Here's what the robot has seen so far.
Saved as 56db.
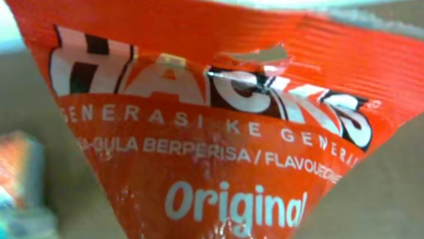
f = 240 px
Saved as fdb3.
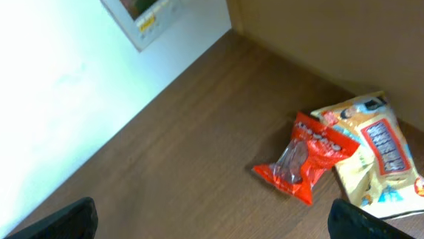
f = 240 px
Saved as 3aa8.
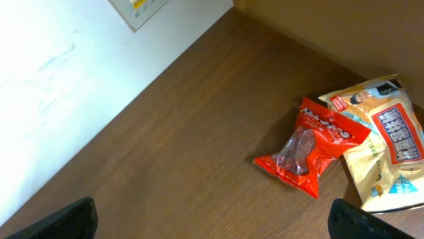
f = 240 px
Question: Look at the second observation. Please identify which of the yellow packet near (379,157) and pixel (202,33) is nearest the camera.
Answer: Going with the yellow packet near (379,157).

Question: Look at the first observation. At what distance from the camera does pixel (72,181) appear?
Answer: Roughly 0.232 meters.

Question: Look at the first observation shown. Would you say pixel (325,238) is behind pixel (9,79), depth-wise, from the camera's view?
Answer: no

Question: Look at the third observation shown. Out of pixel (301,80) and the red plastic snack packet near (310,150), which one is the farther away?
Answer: The farther one is pixel (301,80).

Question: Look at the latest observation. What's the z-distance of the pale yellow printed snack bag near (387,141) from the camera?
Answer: 0.349 meters, roughly.

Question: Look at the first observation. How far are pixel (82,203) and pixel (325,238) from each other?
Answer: About 0.215 meters, straight-line.

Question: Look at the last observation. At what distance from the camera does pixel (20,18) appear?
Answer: It's about 0.336 meters away.

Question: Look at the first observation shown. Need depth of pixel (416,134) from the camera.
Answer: The camera is 0.200 meters from pixel (416,134).

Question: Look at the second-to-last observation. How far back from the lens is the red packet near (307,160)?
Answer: That's 0.381 meters.

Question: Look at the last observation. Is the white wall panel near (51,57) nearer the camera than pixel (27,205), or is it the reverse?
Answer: The white wall panel near (51,57) is closest.

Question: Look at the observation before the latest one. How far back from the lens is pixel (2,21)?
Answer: That's 0.329 meters.

